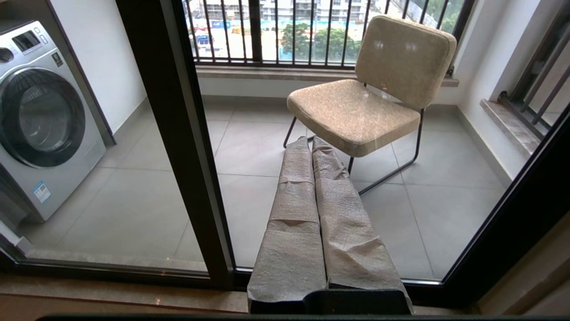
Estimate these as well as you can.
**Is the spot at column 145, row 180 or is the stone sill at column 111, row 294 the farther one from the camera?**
My answer is the spot at column 145, row 180.

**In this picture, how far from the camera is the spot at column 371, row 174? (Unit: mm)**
The camera is 1672 millimetres from the spot at column 371, row 174.

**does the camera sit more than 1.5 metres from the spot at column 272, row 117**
Yep.

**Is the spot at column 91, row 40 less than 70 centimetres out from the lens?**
Nope.

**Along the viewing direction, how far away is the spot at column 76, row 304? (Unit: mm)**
Its depth is about 1147 millimetres.

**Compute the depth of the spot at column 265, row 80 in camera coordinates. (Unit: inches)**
Somewhere near 82 inches.

